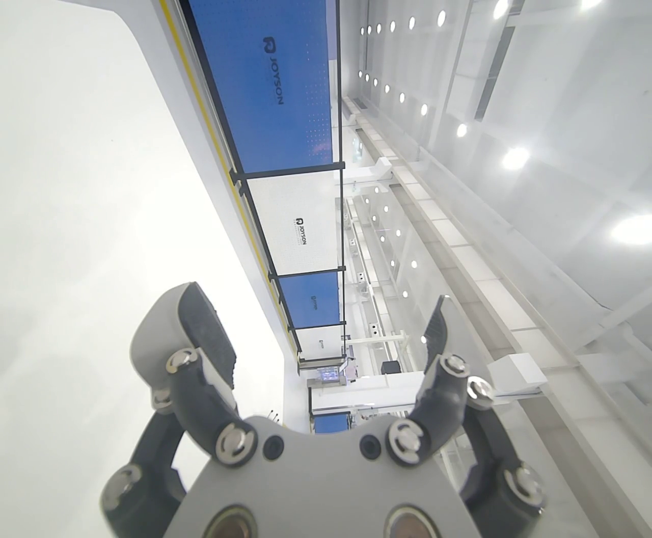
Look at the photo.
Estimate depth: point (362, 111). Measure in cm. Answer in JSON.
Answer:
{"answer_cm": 646}
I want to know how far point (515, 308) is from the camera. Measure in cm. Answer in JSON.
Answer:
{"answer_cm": 337}
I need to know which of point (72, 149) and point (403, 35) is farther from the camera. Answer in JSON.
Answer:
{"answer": "point (403, 35)"}
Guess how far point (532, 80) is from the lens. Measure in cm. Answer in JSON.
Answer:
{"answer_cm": 279}
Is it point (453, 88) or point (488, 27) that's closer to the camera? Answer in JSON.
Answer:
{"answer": "point (488, 27)"}
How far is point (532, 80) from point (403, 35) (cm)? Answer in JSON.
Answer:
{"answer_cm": 344}
